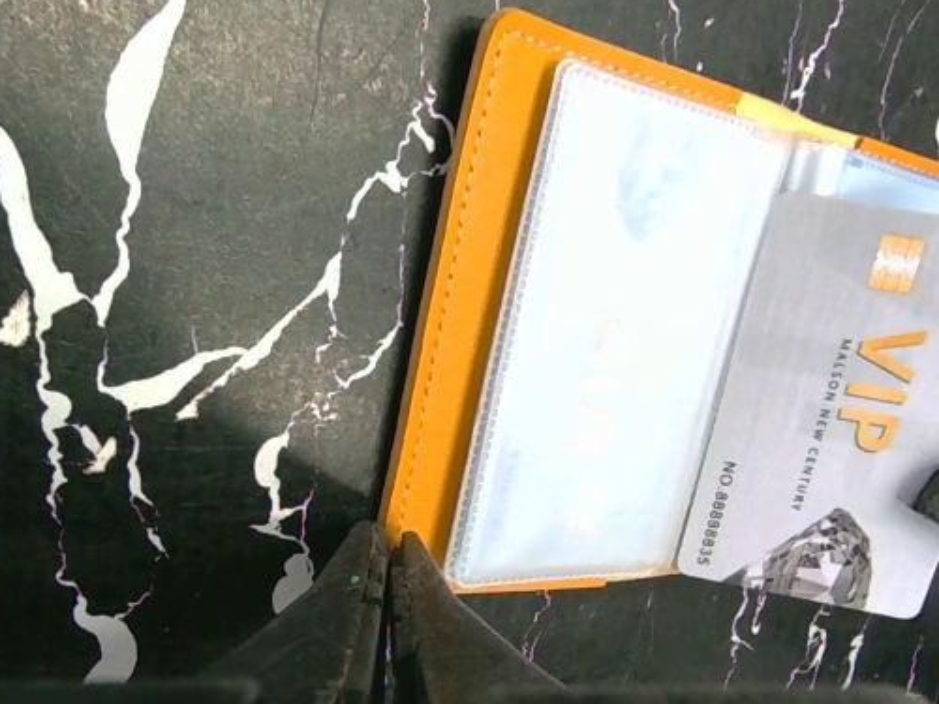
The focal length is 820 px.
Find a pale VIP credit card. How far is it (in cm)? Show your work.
Position in the image: (891, 290)
Opposite edges: (808, 598), (914, 212)
Apparent size = sqrt((914 - 808)^2 + (598 - 212)^2) = 400 px
True size: about 8.4 cm
Distance = focal length * true size / apparent size = 820 * 8.4 / 400 = 17.2 cm
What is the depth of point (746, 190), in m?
0.155
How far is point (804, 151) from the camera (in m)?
0.158
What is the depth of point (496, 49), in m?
0.126
